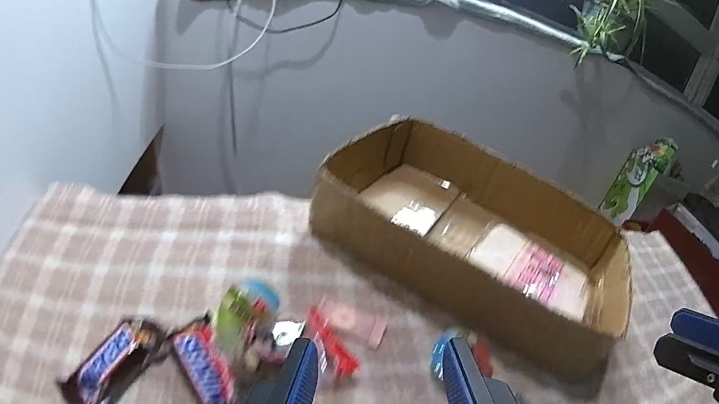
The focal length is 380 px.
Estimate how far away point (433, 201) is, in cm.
37.8
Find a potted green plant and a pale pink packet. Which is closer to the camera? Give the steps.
Potted green plant: at (611, 20), depth ≈ 53.0 cm
Pale pink packet: at (344, 318), depth ≈ 25.4 cm
Compare the depths: 25.4 < 53.0
Answer: pale pink packet
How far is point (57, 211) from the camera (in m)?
0.247
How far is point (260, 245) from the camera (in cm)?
28.8
